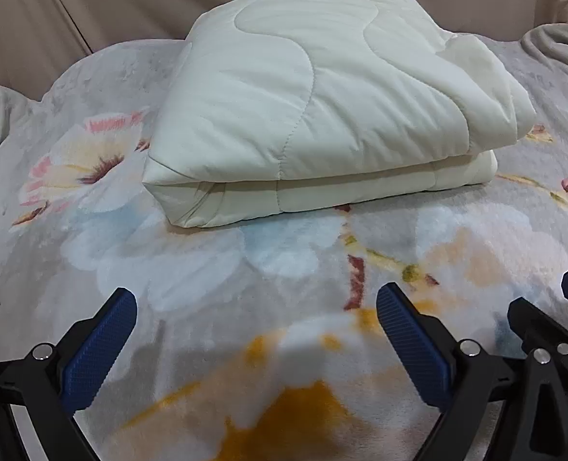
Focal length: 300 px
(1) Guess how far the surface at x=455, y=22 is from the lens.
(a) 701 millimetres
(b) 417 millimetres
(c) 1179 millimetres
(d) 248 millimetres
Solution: (b) 417 millimetres
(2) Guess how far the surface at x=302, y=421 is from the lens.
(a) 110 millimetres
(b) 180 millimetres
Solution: (a) 110 millimetres
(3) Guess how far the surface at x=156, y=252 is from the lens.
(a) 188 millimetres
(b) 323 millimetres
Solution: (a) 188 millimetres
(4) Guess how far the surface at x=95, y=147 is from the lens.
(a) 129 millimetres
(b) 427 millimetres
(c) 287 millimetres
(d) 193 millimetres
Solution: (c) 287 millimetres
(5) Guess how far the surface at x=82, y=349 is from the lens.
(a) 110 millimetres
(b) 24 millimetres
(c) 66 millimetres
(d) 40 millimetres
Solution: (c) 66 millimetres
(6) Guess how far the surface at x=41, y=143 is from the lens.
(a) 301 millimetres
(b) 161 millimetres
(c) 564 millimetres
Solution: (a) 301 millimetres
